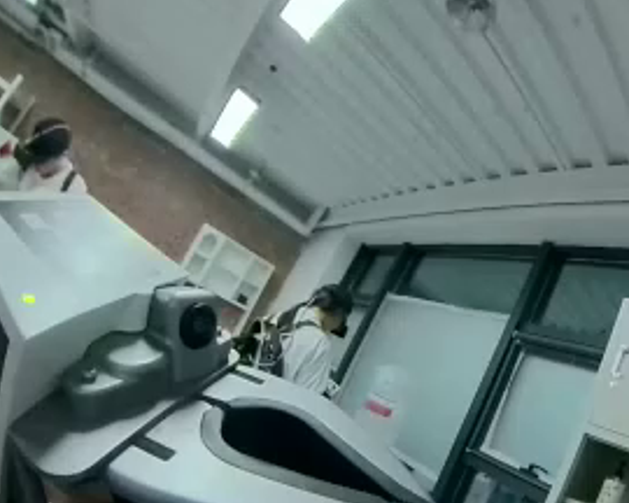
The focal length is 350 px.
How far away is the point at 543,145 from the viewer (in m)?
1.888

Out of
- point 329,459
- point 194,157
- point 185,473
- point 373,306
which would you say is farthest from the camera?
point 194,157

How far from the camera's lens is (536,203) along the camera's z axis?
6.623ft

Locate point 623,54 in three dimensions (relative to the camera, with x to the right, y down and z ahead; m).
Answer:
(1.206, -0.995, 1.124)

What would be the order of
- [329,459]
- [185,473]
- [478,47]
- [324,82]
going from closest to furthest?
[185,473]
[329,459]
[478,47]
[324,82]

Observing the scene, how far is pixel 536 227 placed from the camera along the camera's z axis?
2.107m

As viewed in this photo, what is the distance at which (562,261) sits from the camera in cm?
204.4

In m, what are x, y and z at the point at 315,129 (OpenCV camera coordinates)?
(-0.031, -1.134, 3.507)

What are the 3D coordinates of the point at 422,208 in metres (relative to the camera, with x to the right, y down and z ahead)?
(0.949, -0.419, 3.208)

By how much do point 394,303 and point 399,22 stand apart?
2424 millimetres

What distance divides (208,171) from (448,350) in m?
3.931

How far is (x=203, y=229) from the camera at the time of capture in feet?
16.329

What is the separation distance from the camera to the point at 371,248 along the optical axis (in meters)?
4.553

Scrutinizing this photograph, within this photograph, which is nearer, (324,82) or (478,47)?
(478,47)

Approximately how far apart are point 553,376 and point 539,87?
169.2 centimetres

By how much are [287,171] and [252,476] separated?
486.4 cm

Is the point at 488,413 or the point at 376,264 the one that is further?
the point at 376,264

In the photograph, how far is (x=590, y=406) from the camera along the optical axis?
0.759 metres

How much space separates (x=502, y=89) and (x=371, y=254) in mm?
2898

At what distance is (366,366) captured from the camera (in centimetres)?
329.1

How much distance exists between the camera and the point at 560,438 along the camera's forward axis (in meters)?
1.407

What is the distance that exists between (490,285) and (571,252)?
2.419 feet

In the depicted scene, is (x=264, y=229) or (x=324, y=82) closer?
(x=324, y=82)
